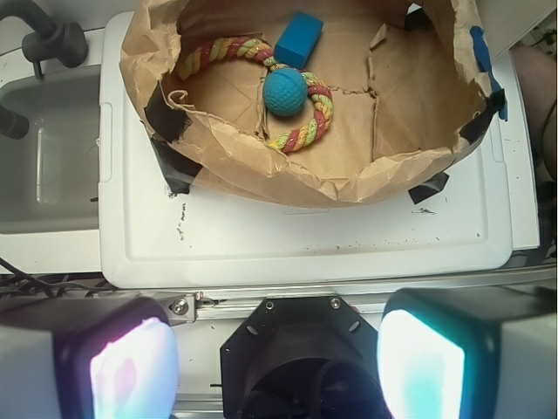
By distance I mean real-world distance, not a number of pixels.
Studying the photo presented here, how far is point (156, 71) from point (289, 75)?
0.117 m

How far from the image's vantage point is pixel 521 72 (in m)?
0.398

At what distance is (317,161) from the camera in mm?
274

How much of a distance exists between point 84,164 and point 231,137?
0.976 ft

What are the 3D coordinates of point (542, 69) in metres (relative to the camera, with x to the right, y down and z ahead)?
(0.439, -0.228, 0.393)

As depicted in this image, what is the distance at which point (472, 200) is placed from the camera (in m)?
0.269

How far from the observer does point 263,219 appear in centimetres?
27.6

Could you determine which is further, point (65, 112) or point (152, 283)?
point (65, 112)

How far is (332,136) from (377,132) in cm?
4.1

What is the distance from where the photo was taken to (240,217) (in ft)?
0.910

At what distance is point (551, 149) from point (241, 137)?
20.27 inches

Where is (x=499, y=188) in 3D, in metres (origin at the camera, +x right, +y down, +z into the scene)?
(0.232, -0.025, 0.269)

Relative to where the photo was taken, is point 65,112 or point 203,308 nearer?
point 203,308

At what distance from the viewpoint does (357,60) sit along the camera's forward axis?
282 mm

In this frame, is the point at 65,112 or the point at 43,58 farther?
the point at 65,112

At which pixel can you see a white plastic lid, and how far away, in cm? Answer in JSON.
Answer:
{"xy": [332, 240], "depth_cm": 27.2}

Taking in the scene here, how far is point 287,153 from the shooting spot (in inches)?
10.75

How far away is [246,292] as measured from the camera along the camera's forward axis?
0.274 metres
